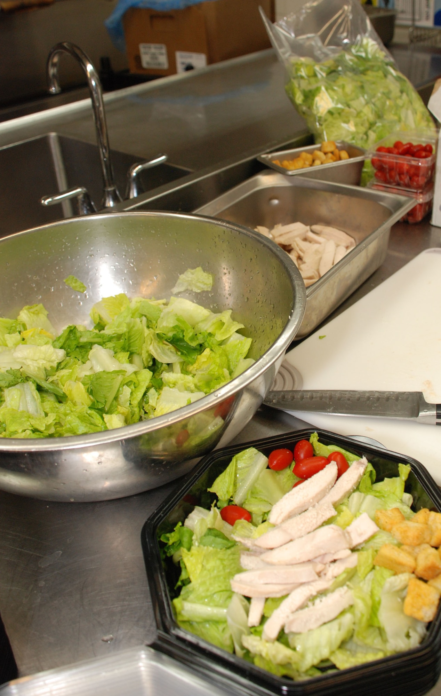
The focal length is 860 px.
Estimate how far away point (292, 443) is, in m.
1.101
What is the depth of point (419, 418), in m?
1.183
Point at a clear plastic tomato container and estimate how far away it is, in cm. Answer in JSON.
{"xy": [405, 160], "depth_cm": 159.8}
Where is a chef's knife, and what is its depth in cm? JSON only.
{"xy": [358, 404], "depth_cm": 119.5}
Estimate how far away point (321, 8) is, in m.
1.894
